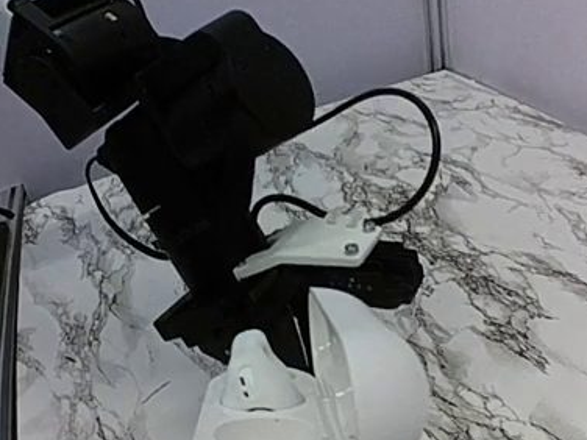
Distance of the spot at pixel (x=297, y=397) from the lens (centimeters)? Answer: 8.7
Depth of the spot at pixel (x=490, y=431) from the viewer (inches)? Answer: 12.7
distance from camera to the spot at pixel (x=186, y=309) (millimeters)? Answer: 293
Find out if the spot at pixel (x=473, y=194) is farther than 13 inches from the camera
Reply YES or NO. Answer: YES
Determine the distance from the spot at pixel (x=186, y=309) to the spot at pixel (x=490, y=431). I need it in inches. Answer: 8.4
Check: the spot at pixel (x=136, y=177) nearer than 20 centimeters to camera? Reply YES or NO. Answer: NO
